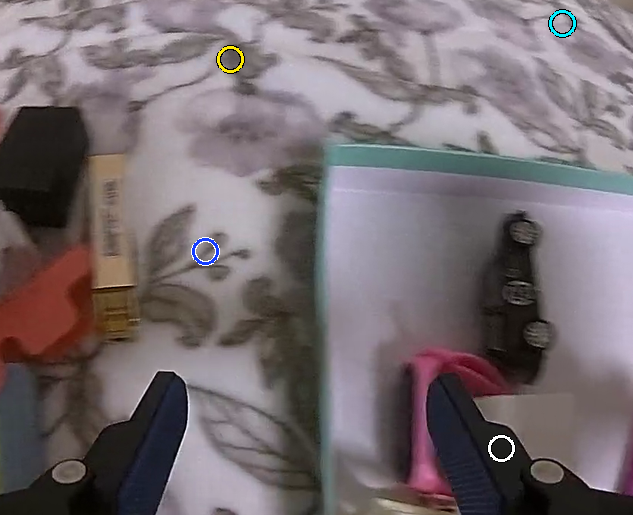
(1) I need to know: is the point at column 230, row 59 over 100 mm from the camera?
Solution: Yes.
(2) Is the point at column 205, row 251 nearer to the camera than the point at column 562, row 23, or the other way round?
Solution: The point at column 205, row 251.
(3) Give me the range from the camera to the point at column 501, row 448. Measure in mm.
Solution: Roughly 83 mm.
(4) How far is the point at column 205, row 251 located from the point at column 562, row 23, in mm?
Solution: Roughly 346 mm.
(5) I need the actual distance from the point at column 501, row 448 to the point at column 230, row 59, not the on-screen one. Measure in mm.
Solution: Roughly 233 mm.
